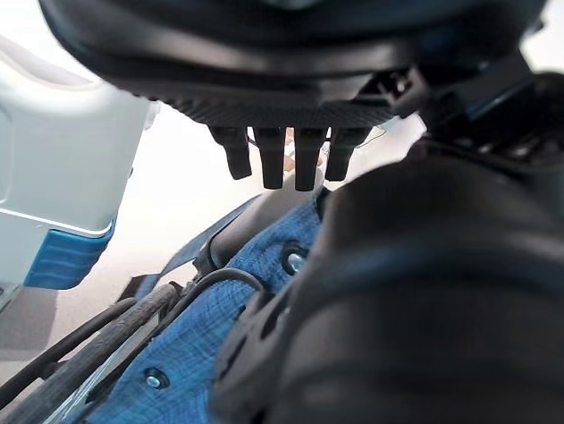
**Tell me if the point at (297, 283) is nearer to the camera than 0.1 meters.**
Yep.

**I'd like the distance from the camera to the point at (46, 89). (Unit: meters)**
0.187 meters.

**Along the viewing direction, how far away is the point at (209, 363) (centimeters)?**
15.0 centimeters.

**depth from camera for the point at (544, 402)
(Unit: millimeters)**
41 millimeters.

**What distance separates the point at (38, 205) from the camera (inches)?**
9.1 inches.

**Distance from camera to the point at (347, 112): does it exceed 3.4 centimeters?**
Yep.

